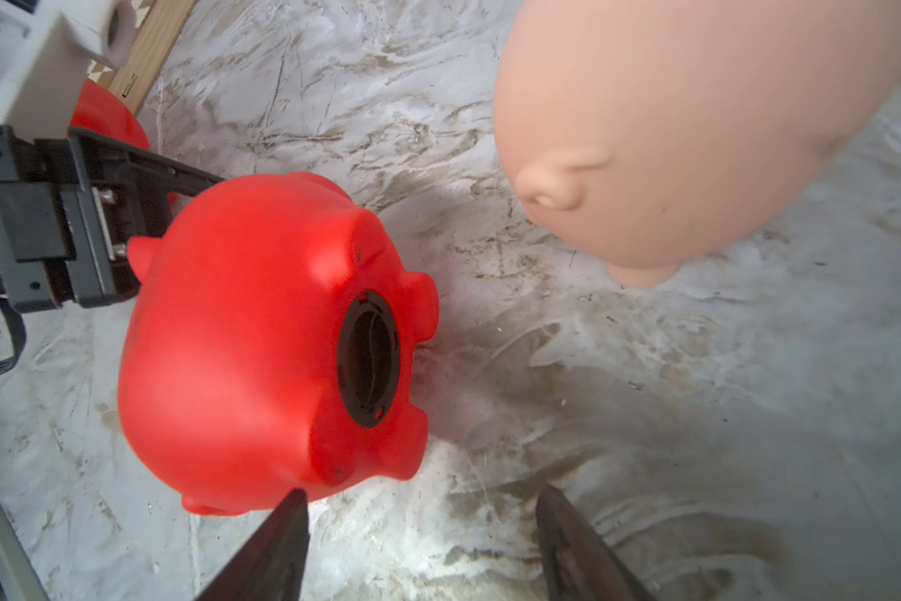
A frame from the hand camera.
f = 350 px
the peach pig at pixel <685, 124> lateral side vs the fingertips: right
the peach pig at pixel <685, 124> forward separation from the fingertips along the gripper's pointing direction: 25 mm
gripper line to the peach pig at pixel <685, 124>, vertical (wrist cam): up by 87 mm
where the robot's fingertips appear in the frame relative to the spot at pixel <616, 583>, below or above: above
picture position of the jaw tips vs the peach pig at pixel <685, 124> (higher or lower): lower
